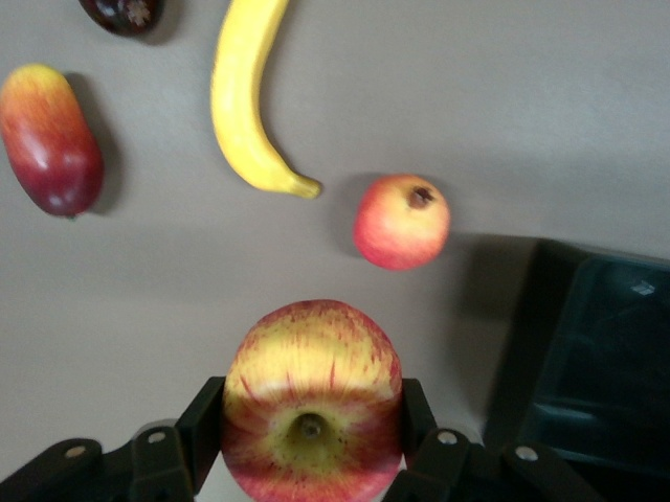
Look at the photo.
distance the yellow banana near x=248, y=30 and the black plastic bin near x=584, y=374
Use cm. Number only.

45

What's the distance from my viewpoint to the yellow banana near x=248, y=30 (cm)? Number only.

30

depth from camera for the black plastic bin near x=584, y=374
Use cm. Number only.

41

